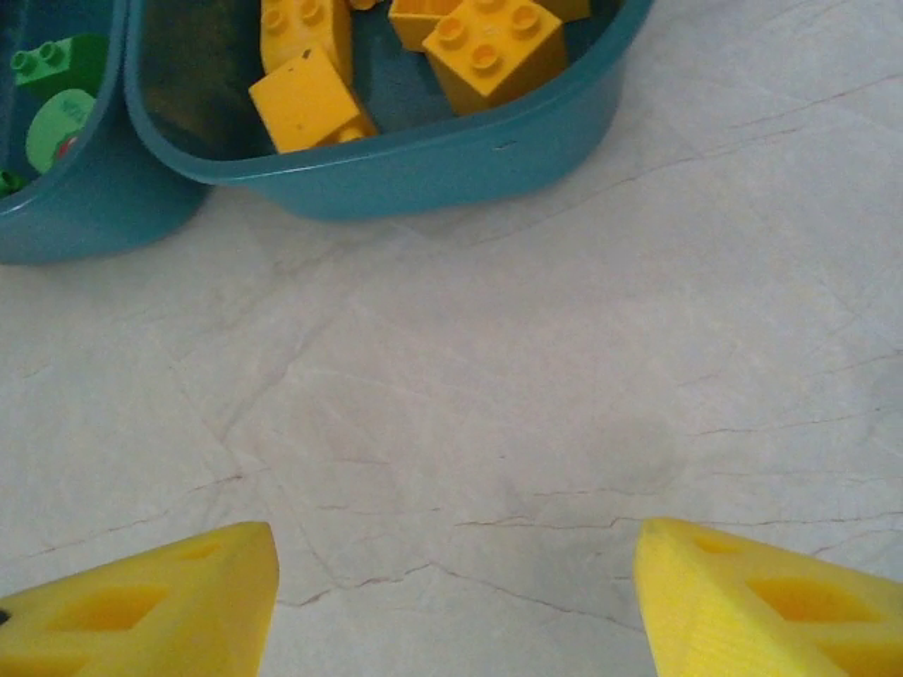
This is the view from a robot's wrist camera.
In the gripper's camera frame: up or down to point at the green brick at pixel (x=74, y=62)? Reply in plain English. As shown by the wrist cam, the gripper reaches the green brick at pixel (x=74, y=62) in aim by moving up.
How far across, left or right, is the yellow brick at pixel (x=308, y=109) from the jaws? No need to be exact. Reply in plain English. The left/right displacement of the yellow brick at pixel (x=308, y=109) relative to the tool tip is 5 cm left.
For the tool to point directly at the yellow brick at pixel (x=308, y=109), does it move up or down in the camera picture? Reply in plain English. Seen from the hand camera, aiming at the yellow brick at pixel (x=308, y=109) calls for a shift up.
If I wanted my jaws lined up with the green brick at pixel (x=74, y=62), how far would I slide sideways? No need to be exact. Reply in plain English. The arm's lateral step to align the jaws with the green brick at pixel (x=74, y=62) is 17 cm left.
